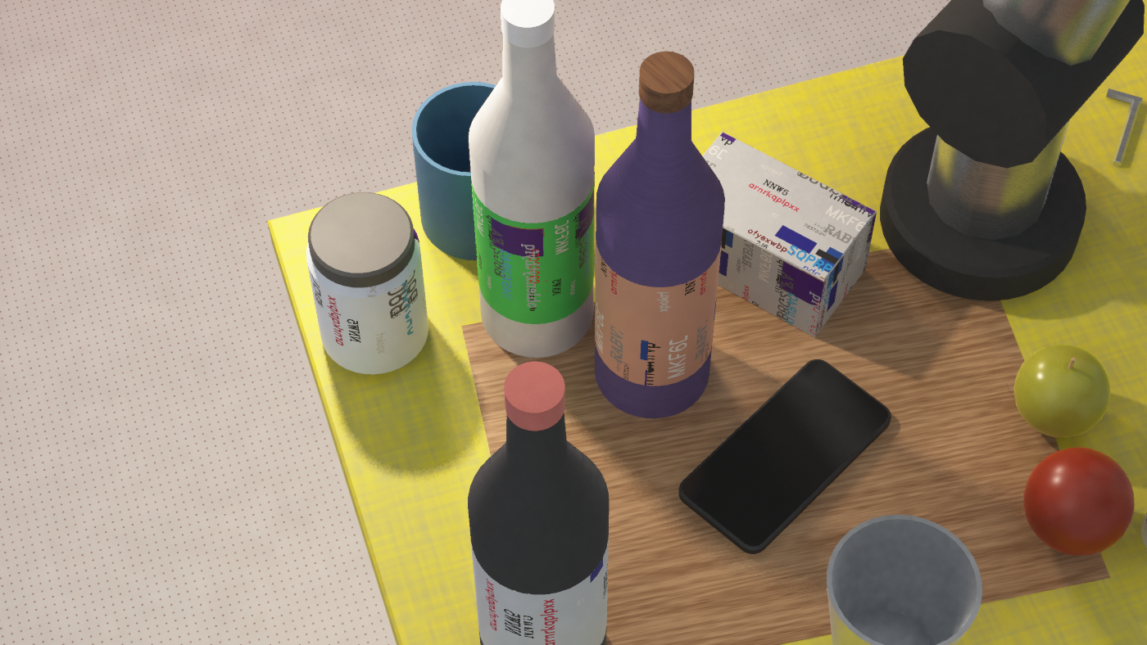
the bottle @ (539,525) depth (from camera): 1.12 m
estimated 3D distance, the bottle @ (539,525) to the box @ (786,236): 0.36 m
estimated 3D distance, pixel (394,220) to the phone @ (784,456): 0.29 m
the phone @ (784,456) range from camera: 1.37 m
the box @ (786,236) distance to camera: 1.40 m
pixel (260,21) camera range: 2.63 m
pixel (568,417) range from camera: 1.40 m
